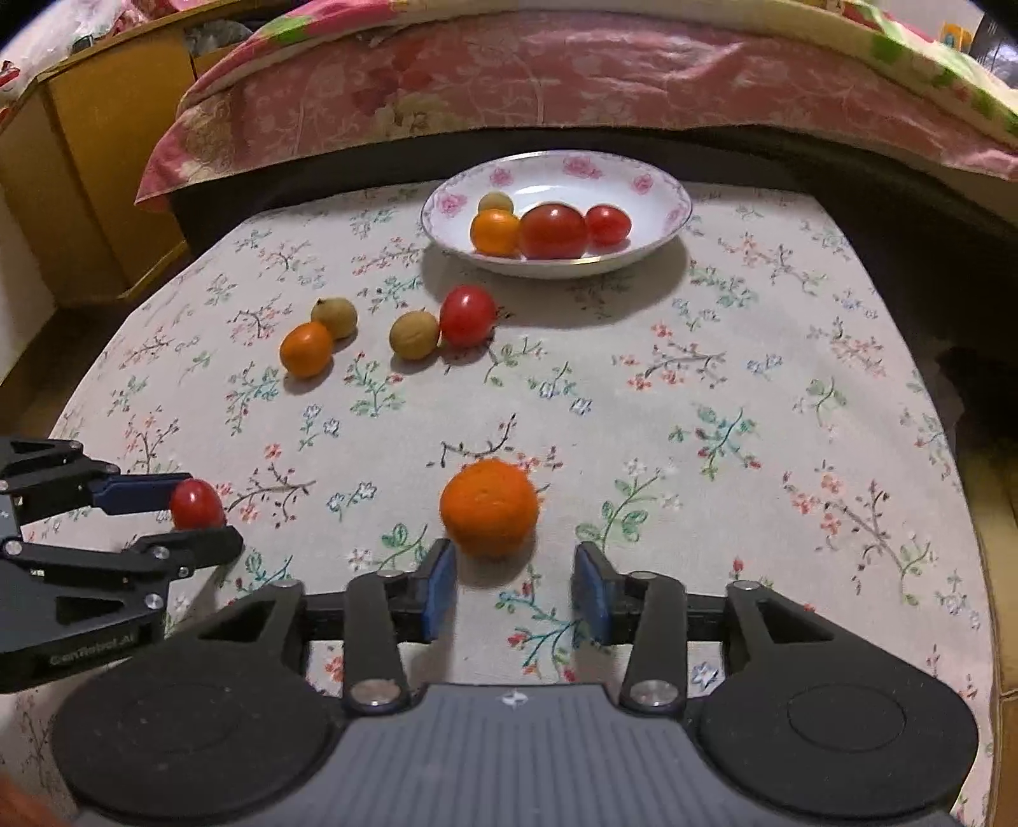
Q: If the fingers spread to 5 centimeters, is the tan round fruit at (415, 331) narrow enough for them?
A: yes
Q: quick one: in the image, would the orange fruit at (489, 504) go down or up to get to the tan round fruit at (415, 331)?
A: up
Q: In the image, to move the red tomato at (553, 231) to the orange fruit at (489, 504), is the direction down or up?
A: down
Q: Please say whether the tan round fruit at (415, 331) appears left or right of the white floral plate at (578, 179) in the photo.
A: left
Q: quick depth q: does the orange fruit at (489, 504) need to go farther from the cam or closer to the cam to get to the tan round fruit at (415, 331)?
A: farther
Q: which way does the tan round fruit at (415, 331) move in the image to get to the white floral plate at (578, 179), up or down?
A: up
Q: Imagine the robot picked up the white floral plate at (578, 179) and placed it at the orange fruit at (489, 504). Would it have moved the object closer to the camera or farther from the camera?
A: closer
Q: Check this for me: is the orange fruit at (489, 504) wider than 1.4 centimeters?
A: yes
